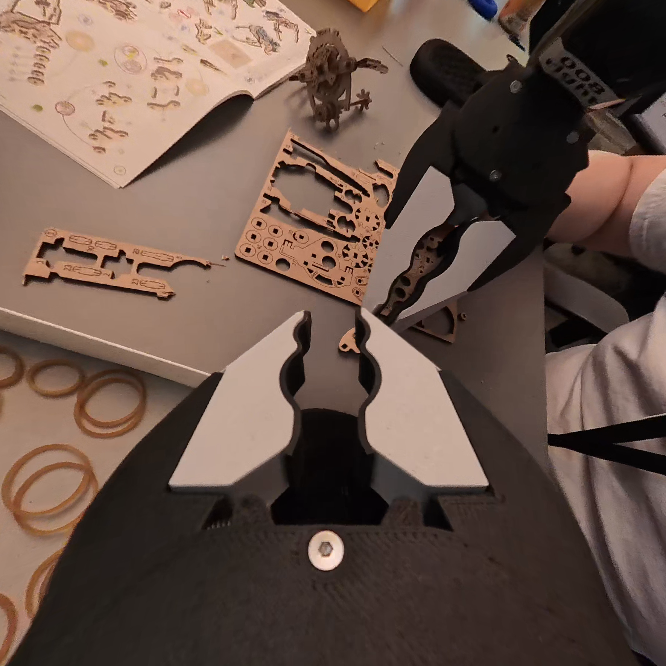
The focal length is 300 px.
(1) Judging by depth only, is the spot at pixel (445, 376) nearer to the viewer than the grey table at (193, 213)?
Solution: yes
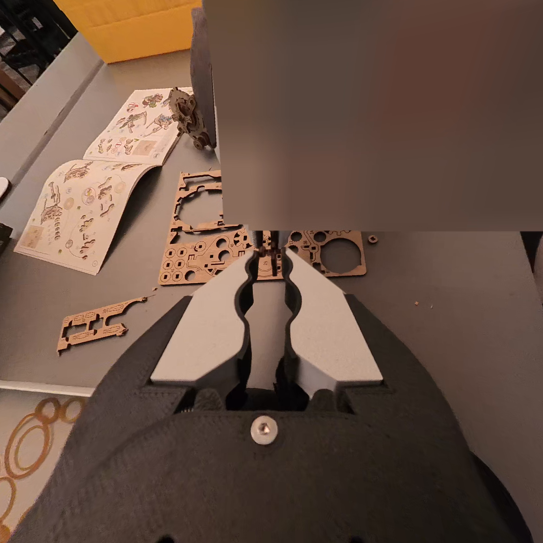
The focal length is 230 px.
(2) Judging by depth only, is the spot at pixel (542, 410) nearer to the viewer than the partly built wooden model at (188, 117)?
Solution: yes
